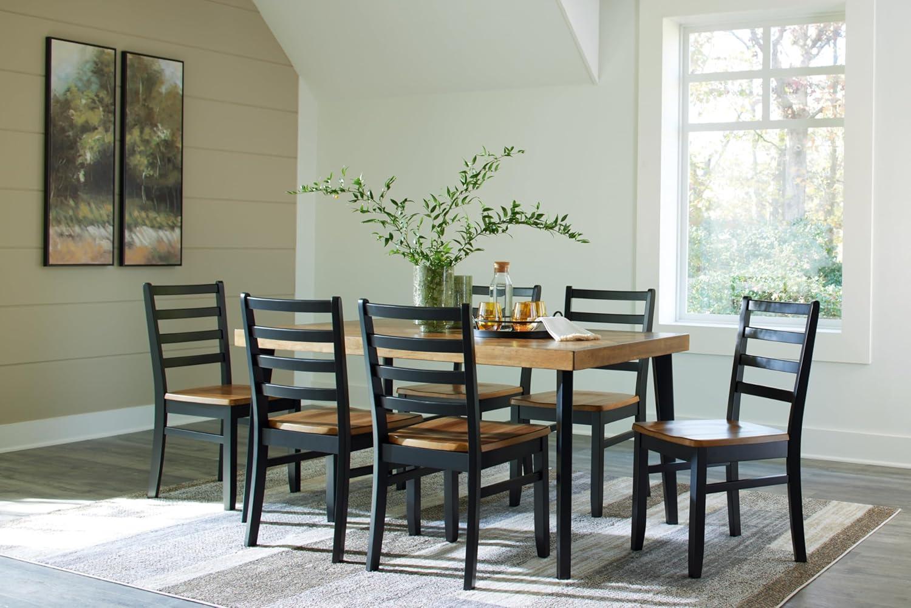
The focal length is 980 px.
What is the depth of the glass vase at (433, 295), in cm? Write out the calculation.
Opposite edges: (433, 265), (433, 332)
Physical size ≈ 25.0 cm
Size in pixels = 332 − 265 = 67 px
Depth = focal length × physical size ÷ size in pixels = 980 × 25.0 ÷ 67 = 365.7 cm
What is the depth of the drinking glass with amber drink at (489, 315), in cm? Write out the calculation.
Opposite edges: (489, 301), (489, 330)
Physical size ≈ 10.8 cm
Size in pixels = 330 − 301 = 29 px
Depth = focal length × physical size ÷ size in pixels = 980 × 10.8 ÷ 29 = 365.0 cm
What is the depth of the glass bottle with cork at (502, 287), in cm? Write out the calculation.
Opposite edges: (503, 261), (503, 319)
Physical size ≈ 21.7 cm
Size in pixels = 319 − 261 = 58 px
Depth = focal length × physical size ÷ size in pixels = 980 × 21.7 ÷ 58 = 366.7 cm
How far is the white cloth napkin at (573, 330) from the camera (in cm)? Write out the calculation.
Opposite edges: (539, 319), (600, 338)
Physical size ≈ 22.0 cm
Size in pixels = √((600 − 539)² + (338 − 319)²) = 64 px
Depth = focal length × physical size ÷ size in pixels = 980 × 22.0 ÷ 64 = 336.9 cm
